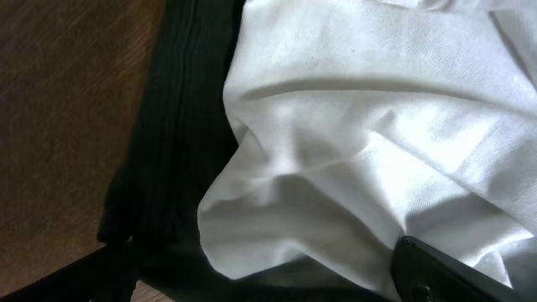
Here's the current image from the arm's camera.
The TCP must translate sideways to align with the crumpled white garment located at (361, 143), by 3.0cm to the right.
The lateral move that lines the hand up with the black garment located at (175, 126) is 3.4cm to the left.
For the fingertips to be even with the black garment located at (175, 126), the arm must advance 2.4cm.
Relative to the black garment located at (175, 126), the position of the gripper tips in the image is lower.
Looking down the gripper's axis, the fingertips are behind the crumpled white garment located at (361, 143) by 0.8cm.
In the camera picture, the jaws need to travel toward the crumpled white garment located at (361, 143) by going up.
